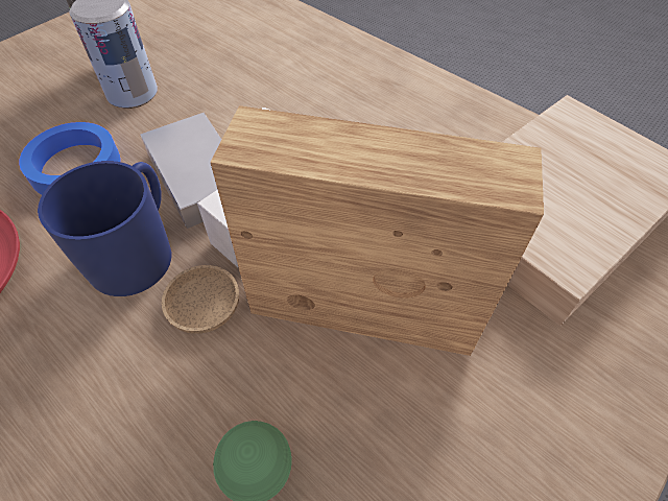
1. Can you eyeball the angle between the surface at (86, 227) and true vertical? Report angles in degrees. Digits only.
3
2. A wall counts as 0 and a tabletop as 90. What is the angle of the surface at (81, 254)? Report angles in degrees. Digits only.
1
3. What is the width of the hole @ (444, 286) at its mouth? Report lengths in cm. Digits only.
1.2
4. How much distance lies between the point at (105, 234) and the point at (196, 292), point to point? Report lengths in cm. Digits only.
10.6
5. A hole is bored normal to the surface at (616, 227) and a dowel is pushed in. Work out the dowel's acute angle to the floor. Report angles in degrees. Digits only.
90
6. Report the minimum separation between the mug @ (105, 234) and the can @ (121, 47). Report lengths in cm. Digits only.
18.6
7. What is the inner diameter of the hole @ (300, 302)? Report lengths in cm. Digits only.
2.5
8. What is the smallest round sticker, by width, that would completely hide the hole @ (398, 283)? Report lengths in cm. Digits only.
4.0
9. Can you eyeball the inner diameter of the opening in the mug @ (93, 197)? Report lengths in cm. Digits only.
8.4
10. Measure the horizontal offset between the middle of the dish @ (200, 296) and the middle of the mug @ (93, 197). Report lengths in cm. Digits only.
9.6
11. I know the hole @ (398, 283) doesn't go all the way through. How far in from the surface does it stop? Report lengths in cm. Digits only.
0.5
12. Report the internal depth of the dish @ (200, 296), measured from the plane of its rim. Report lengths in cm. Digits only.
1.1
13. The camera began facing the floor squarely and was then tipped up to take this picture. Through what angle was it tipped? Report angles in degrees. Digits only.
36
